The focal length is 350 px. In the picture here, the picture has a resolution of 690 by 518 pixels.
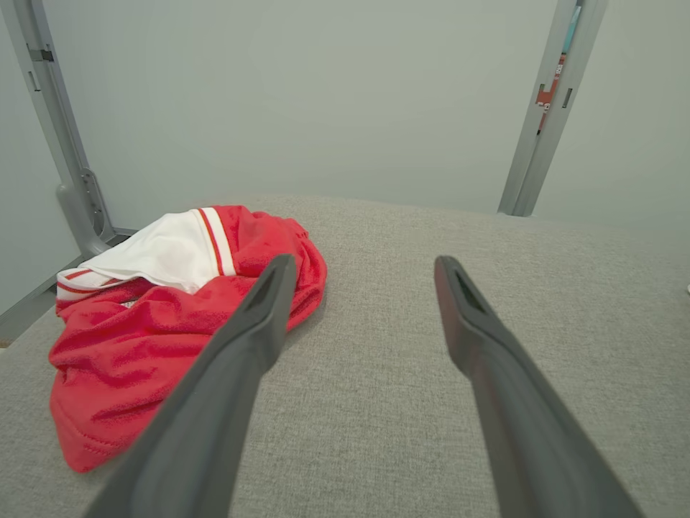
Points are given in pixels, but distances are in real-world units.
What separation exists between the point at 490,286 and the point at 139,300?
271mm

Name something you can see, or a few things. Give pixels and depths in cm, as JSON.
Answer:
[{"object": "garment", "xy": [131, 344], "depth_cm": 20.4}]

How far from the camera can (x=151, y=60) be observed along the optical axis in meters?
0.682

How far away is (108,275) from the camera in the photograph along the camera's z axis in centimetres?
25.2

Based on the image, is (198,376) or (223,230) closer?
(198,376)

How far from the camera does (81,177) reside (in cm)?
82.9

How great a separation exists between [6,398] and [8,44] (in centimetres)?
68.2

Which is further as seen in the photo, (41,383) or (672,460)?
(41,383)

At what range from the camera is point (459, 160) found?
2.304 feet

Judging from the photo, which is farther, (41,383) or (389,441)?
(41,383)

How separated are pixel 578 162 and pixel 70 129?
1088 mm

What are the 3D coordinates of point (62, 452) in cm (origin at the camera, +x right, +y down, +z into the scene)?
(-14.2, 9.7, 17.4)

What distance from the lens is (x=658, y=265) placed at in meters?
0.350

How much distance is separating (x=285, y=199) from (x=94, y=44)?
59.2 centimetres

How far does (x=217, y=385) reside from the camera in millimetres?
67

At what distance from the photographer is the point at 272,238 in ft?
0.813

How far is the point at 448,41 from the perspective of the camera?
594 mm

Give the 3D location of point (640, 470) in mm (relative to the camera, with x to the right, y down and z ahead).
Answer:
(161, 116, 183)
